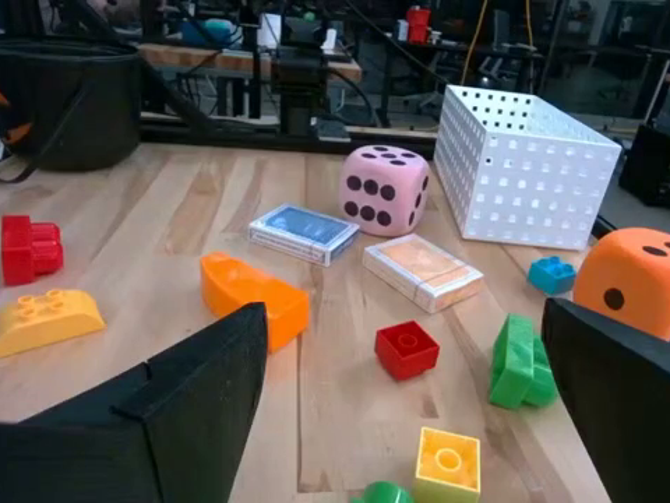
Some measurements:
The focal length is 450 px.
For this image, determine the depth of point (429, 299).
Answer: Its depth is about 14.6in.
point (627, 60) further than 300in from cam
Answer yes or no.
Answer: No.
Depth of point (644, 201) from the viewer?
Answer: It's about 118.5in away.
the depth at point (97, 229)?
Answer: Point (97, 229) sits about 18.0in away.
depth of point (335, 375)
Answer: Depth: 12.2in.
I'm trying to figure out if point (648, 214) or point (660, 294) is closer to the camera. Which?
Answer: Point (660, 294) is in front.
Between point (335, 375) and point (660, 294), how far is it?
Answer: About 9.2in apart.
